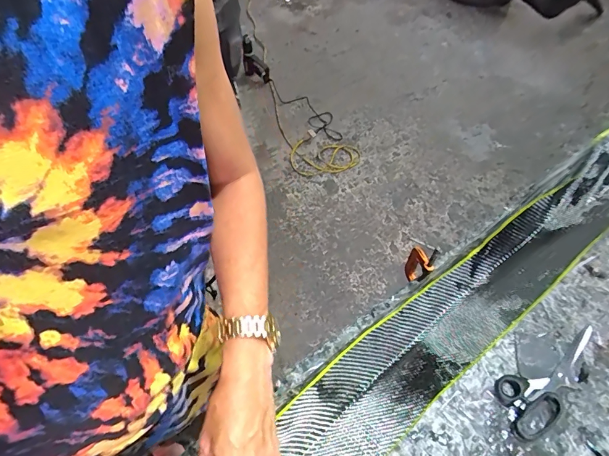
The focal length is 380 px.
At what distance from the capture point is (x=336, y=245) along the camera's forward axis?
169.7 cm

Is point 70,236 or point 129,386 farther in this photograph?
point 129,386

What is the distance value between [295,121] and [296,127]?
0.198 ft

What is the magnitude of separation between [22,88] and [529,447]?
26.46 inches

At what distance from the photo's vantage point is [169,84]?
0.817ft

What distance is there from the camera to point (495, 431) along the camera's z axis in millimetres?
536

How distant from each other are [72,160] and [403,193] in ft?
6.062

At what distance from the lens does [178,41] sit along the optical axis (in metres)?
0.235

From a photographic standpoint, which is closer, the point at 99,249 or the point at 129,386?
the point at 99,249

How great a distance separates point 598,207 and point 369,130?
5.540 feet

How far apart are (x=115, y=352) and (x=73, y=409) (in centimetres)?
4.9

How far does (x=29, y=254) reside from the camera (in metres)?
0.219

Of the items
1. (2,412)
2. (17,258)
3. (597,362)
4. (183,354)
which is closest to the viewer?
(17,258)

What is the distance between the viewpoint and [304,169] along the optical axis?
6.618 ft

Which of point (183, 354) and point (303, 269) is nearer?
point (183, 354)

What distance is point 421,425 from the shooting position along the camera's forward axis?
540mm

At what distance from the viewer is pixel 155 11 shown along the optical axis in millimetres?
216

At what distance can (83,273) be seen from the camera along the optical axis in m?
0.259

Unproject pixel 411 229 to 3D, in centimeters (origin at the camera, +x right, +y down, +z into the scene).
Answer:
(49.9, 0.7, 175.5)

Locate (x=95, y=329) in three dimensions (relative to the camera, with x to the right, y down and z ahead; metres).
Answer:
(-0.160, 0.078, 0.291)

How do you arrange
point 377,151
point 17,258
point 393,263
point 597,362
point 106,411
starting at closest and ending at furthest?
1. point 17,258
2. point 106,411
3. point 597,362
4. point 393,263
5. point 377,151

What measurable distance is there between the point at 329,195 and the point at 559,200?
1.232m

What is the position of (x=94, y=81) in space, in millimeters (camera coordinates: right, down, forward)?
(-116, -81, 209)
